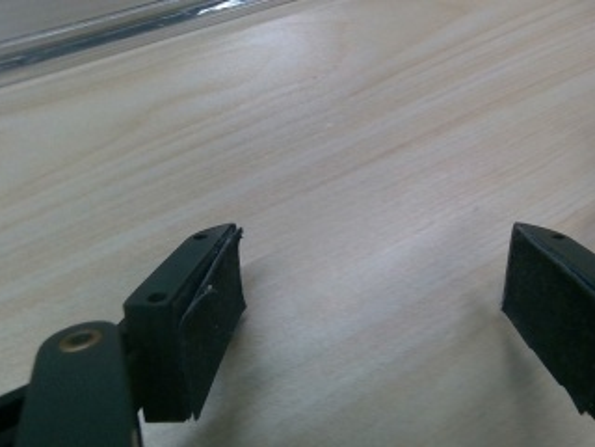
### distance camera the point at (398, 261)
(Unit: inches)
Its depth is about 4.6in.

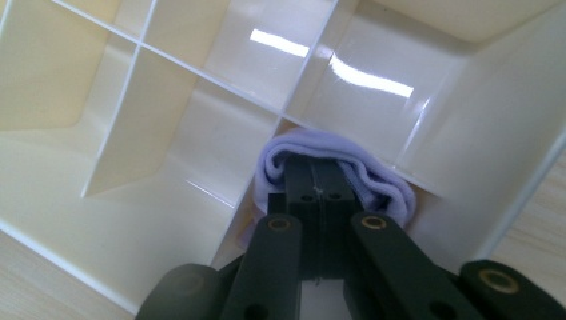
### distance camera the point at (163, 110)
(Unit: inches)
Its depth is about 5.3in.

